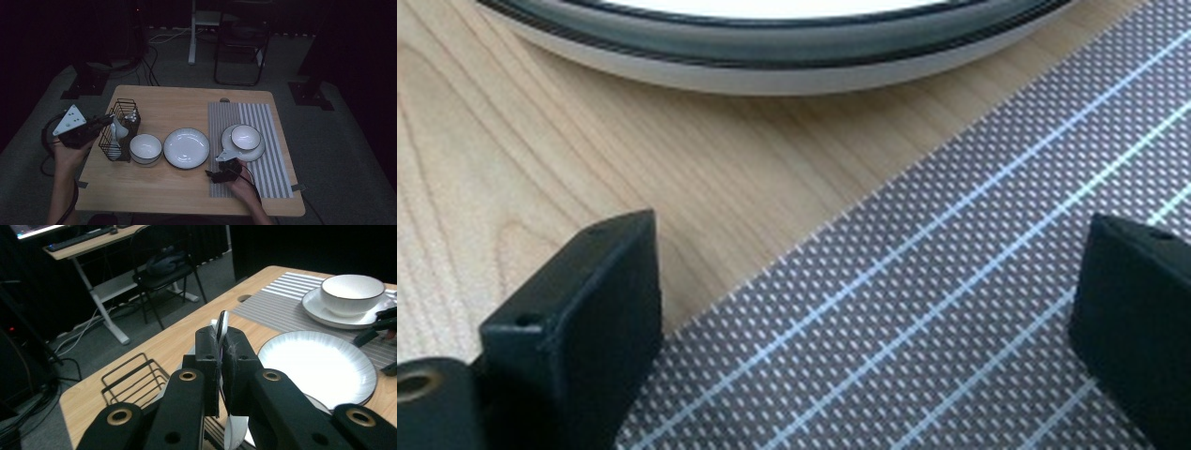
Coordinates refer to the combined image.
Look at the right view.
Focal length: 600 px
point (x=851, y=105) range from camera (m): 0.128
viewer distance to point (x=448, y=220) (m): 0.116
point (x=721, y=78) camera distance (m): 0.096
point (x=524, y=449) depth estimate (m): 0.064
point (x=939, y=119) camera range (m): 0.126
